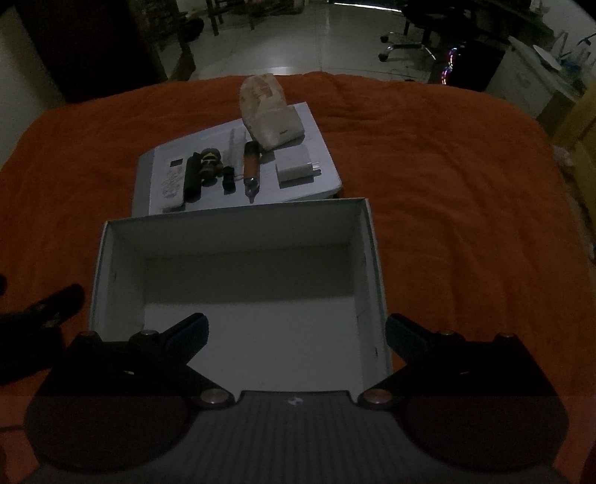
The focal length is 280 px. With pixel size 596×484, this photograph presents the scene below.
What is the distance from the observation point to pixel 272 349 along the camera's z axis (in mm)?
349

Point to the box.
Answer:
(238, 223)

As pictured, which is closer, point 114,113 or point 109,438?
point 109,438

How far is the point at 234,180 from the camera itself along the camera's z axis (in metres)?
0.456

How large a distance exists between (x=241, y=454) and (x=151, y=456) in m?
0.017

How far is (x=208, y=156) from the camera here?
45.8cm

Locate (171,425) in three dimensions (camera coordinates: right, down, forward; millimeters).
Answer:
(-26, 35, 43)

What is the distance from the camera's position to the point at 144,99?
0.610 meters

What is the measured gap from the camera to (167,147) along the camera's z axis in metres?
0.512

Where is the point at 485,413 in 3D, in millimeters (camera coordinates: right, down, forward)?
(40, 35, 43)

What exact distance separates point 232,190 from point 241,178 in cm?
2.7

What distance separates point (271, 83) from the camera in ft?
1.500

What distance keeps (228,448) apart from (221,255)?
0.374m

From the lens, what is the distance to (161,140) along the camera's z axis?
1.805 feet

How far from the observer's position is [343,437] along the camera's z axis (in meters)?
0.044

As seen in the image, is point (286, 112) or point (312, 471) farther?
point (286, 112)

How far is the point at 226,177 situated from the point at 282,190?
103 millimetres
